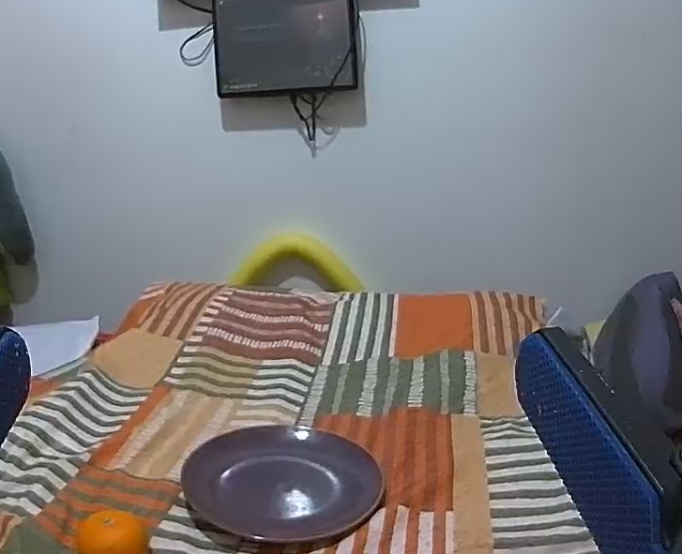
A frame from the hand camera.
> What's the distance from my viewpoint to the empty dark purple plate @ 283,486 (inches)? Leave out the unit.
21.8
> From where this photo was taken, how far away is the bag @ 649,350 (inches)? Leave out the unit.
56.6
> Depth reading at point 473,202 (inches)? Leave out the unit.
63.4
